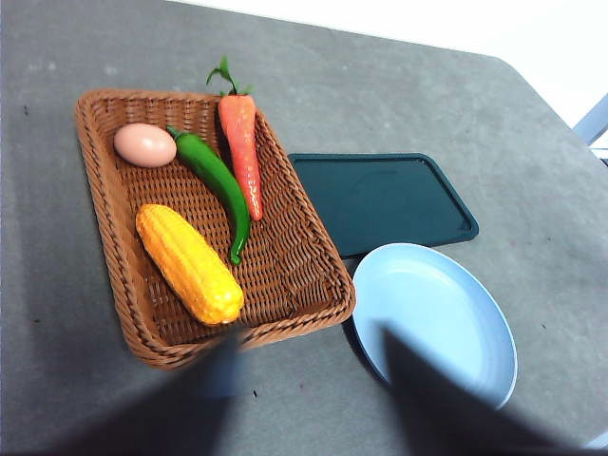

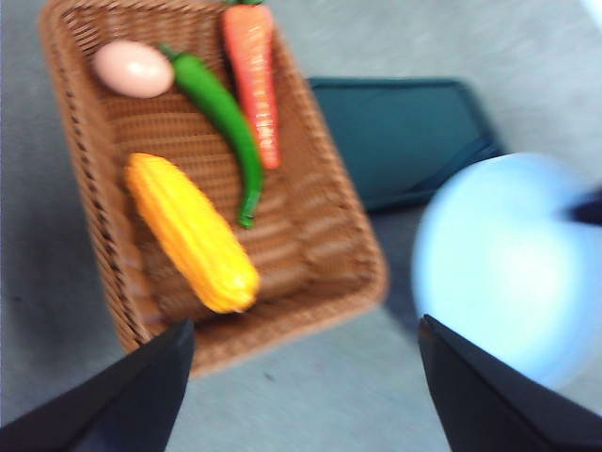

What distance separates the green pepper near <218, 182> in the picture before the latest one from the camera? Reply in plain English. The green pepper near <218, 182> in the picture before the latest one sits 45.2 centimetres from the camera.
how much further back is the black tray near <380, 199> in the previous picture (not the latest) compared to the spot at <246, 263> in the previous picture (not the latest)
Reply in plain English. Along the optical axis, the black tray near <380, 199> in the previous picture (not the latest) lies beyond the spot at <246, 263> in the previous picture (not the latest) by 15.4 centimetres.
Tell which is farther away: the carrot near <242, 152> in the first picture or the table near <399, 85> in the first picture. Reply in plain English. From the camera's viewpoint, the farther of the carrot near <242, 152> in the first picture and the table near <399, 85> in the first picture is the table.
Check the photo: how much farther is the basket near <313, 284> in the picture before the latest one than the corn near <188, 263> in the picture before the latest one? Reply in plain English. Behind the corn near <188, 263> in the picture before the latest one, at a greater camera distance, sits the basket near <313, 284> in the picture before the latest one, by 6.2 centimetres.
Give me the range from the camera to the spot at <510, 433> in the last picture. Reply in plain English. From the lens, the spot at <510, 433> in the last picture is about 7.7 centimetres away.
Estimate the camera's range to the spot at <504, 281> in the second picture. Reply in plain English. The spot at <504, 281> in the second picture sits 37.0 centimetres from the camera.
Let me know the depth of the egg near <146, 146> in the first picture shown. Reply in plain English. From where the picture was taken, the egg near <146, 146> in the first picture shown is about 43.6 centimetres away.
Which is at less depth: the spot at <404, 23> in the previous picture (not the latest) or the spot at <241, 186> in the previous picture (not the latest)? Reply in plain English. Between the spot at <404, 23> in the previous picture (not the latest) and the spot at <241, 186> in the previous picture (not the latest), the one closer to the camera is the spot at <241, 186> in the previous picture (not the latest).
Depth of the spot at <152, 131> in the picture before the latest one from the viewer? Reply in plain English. The spot at <152, 131> in the picture before the latest one has a depth from the camera of 44.0 centimetres.
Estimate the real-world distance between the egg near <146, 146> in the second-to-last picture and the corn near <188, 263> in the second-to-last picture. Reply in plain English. Measured in 3D, the distance from the egg near <146, 146> in the second-to-last picture to the corn near <188, 263> in the second-to-last picture is 15.2 centimetres.
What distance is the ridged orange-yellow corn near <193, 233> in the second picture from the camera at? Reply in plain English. In camera coordinates, the ridged orange-yellow corn near <193, 233> in the second picture has a depth of 29.4 centimetres.
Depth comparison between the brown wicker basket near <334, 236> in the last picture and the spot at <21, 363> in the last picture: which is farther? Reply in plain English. Of the pair the brown wicker basket near <334, 236> in the last picture and the spot at <21, 363> in the last picture, the one farther out is the brown wicker basket near <334, 236> in the last picture.
